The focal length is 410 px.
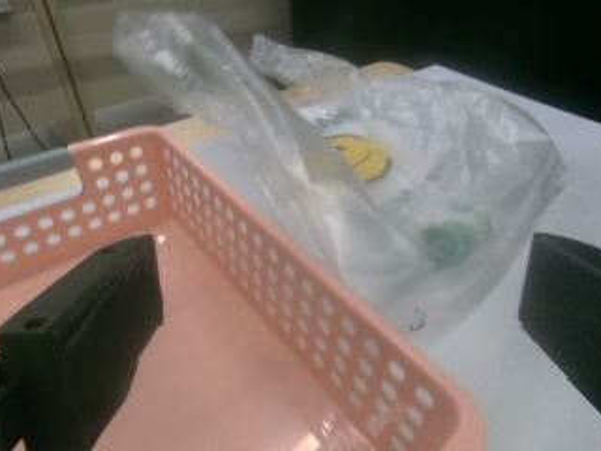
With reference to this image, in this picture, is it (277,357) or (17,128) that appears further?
(17,128)

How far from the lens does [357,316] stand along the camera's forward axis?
18.7 centimetres

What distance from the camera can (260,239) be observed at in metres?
0.236

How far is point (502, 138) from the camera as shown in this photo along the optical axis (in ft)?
1.392

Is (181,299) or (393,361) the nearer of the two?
(393,361)

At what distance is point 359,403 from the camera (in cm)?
21.1

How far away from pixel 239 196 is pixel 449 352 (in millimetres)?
168

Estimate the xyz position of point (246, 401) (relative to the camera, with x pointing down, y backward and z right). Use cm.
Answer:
(10.2, -23.5, -3.1)

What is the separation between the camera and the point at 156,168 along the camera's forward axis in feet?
1.054

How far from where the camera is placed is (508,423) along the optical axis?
230mm

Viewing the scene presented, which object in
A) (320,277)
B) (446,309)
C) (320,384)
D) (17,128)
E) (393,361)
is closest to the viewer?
(393,361)

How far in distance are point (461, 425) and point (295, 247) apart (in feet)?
0.363

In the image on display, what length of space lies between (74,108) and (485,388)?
153.7 centimetres

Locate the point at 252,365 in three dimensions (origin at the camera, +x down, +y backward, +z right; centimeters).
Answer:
(8.7, -25.2, -3.0)

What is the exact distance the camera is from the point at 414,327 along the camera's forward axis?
0.275m

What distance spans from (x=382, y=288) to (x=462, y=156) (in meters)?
0.199

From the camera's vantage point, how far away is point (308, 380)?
243 millimetres

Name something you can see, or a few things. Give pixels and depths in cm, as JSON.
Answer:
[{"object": "basket floor", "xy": [213, 376], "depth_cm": 24.6}]
